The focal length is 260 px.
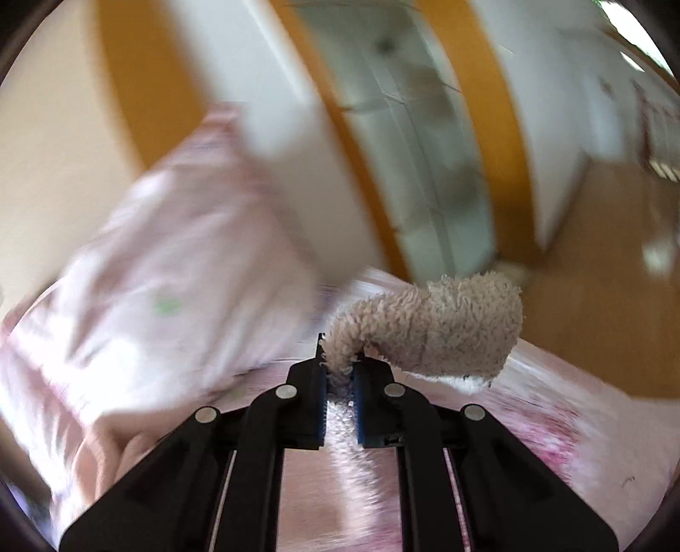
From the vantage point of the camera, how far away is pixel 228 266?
0.969 ft

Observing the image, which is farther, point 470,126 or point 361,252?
point 470,126

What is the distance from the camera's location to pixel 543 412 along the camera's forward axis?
157 millimetres

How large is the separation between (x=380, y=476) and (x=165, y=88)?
24.16 inches

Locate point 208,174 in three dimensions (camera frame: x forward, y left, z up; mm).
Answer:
(275, 162, 129)

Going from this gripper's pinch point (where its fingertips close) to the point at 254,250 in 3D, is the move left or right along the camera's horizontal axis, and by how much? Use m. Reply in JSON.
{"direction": "left", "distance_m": 0.106}

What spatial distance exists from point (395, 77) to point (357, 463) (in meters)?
1.315

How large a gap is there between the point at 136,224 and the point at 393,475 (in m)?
0.364

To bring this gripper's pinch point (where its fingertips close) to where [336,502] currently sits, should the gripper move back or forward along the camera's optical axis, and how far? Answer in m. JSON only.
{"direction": "forward", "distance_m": 0.041}

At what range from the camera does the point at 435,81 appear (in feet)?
3.099

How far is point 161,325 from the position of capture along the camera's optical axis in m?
0.264

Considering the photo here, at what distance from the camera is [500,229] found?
128.4 cm

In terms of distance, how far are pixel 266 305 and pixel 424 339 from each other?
0.267 metres

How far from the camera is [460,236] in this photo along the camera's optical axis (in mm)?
1345

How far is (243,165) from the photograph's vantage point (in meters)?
0.315

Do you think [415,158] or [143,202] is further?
[415,158]

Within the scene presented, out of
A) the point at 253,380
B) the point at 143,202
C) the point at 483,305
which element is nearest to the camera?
the point at 483,305

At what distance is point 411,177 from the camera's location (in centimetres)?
111.9

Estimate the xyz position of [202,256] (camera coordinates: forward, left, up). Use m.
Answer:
(0.285, 0.166, 0.027)

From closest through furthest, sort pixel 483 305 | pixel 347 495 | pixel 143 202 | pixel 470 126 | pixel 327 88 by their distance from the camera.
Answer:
pixel 483 305 < pixel 347 495 < pixel 143 202 < pixel 327 88 < pixel 470 126

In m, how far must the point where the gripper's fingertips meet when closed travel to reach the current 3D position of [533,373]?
0.209

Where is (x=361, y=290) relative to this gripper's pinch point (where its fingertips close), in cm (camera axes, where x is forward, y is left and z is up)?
(31.1, -3.5, 1.8)

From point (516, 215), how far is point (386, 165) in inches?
31.33

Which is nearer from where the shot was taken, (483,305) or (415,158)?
(483,305)

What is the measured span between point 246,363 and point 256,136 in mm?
397

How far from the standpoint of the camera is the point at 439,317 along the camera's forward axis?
0.320 ft

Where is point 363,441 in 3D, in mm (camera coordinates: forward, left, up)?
(64, -7, -46)
